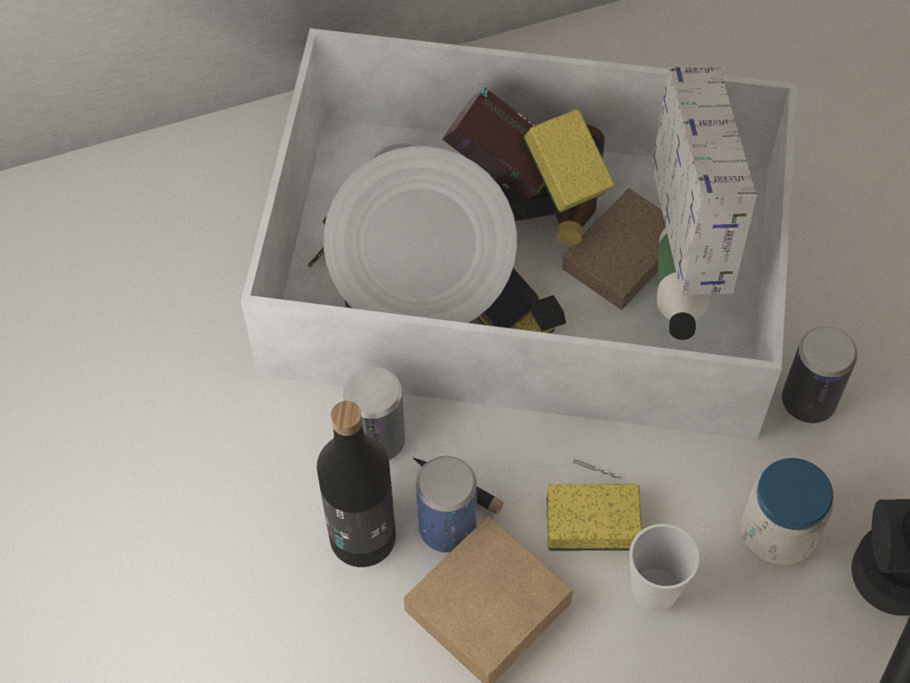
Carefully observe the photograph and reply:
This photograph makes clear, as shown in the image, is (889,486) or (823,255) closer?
(889,486)

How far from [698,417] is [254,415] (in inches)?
20.57

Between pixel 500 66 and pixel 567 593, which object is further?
pixel 500 66

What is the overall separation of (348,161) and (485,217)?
274mm

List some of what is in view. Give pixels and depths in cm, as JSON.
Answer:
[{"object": "bottle", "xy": [356, 491], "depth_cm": 165.5}]

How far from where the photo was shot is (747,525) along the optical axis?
1.802 metres

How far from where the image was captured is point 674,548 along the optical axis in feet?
5.806

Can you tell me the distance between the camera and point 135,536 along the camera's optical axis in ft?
6.043

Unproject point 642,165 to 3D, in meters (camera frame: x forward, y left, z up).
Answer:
(2.096, -0.243, 0.228)

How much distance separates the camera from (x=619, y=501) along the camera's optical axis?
182.2cm

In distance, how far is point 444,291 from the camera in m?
1.901

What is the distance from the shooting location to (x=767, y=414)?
6.287 ft

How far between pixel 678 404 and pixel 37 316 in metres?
0.790

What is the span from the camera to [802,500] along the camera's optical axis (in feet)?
5.720

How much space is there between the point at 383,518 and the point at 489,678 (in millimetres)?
204

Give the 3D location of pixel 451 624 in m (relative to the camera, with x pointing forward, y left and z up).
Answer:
(1.741, 0.003, -0.305)

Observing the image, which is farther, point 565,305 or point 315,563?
point 565,305

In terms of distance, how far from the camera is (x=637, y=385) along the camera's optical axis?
1.830 m
